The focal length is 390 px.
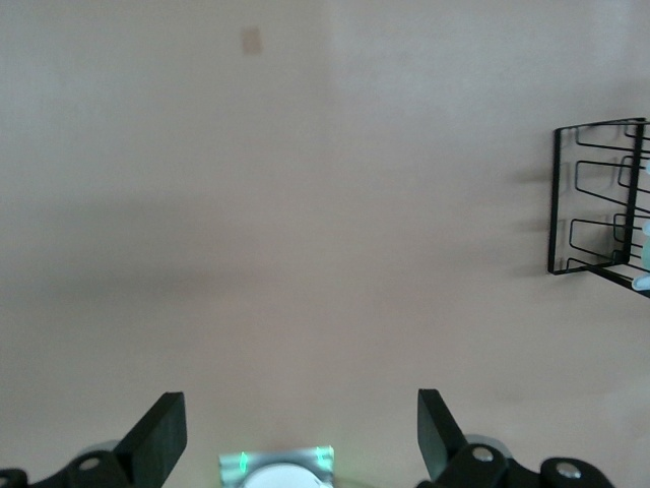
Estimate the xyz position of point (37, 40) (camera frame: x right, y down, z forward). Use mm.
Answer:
(-344, -246, 462)

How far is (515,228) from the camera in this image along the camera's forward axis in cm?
59.8

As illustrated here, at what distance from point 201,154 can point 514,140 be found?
17.16 inches

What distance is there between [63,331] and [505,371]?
70.4 centimetres

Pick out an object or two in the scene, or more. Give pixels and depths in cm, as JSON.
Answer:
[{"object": "holder", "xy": [600, 198], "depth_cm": 59.6}]

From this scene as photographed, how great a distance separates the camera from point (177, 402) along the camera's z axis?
5.67 inches

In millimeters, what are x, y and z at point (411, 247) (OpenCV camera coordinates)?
(125, -1, 589)

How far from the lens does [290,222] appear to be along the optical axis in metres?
0.558

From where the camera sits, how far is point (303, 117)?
1.703 feet

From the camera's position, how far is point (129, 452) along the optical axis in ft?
0.371

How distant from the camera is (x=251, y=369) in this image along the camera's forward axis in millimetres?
619

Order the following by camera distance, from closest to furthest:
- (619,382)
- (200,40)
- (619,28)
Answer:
(200,40) → (619,28) → (619,382)

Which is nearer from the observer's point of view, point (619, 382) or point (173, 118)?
point (173, 118)

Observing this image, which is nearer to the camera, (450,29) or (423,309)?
(450,29)

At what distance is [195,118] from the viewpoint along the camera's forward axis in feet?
1.658

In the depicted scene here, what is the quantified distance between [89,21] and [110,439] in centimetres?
60.4

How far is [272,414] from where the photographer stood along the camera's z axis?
0.647 metres

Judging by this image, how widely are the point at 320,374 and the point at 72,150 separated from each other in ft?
1.557
